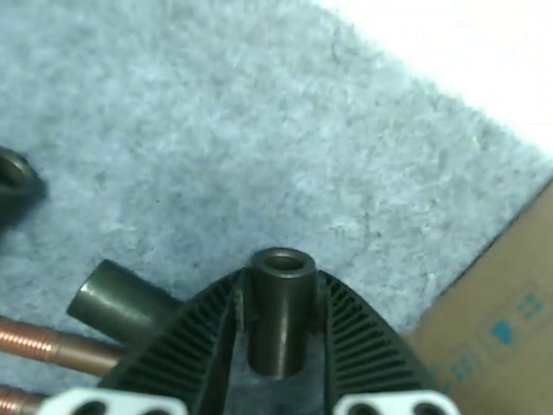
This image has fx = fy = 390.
1. depth from camera for pixel <281, 140>
A. 4.1 centimetres B. 6.5 centimetres C. 10.4 centimetres D. 2.5 centimetres
C. 10.4 centimetres
2. Seen from the camera, which is farther off, the copper bolt near <39, 346> or pixel <169, 323>?
A. pixel <169, 323> B. the copper bolt near <39, 346>
B. the copper bolt near <39, 346>
3. Camera distance of the cardboard box near <497, 346>?
A. 14.1 centimetres B. 9.3 centimetres C. 6.1 centimetres
B. 9.3 centimetres
4. depth from camera for the black sleeve near <282, 311>
A. 6.8 centimetres B. 16.3 centimetres C. 25.3 centimetres D. 10.5 centimetres
D. 10.5 centimetres
5. Could you estimate how far pixel <366, 131> is from the camera?
A. 21.1 centimetres B. 10.3 centimetres C. 5.0 centimetres
B. 10.3 centimetres
6. I'd like to know which is nearer the camera: pixel <396, 378> or pixel <91, 307>.
A. pixel <396, 378> B. pixel <91, 307>
A. pixel <396, 378>
7. What's the depth to pixel <290, 93>?
A. 5.1 centimetres B. 10.0 centimetres
B. 10.0 centimetres
8. The copper bolt near <39, 346> is how far from the black sleeve near <282, 311>?
A. 11.3 centimetres B. 5.4 centimetres C. 7.8 centimetres
C. 7.8 centimetres
